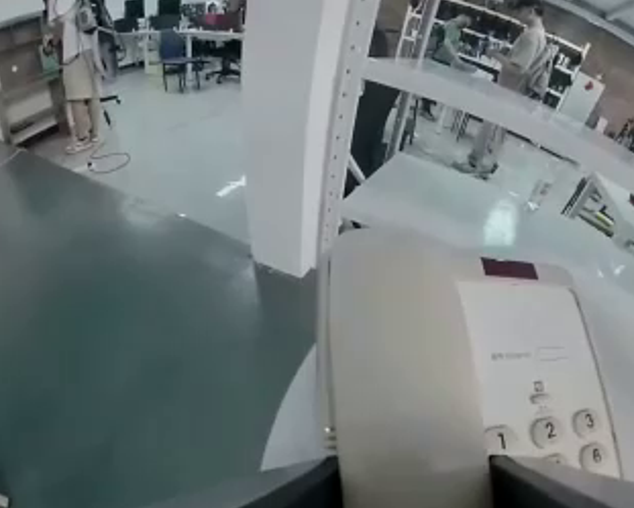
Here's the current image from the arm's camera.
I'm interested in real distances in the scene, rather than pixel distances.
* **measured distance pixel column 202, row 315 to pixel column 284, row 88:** 71 cm
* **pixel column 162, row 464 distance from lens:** 65 cm
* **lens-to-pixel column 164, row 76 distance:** 461 cm
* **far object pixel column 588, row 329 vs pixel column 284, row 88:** Pixel column 284, row 88
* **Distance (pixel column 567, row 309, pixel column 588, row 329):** 2 cm
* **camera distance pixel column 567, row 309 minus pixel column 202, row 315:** -88 cm
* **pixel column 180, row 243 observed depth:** 130 cm
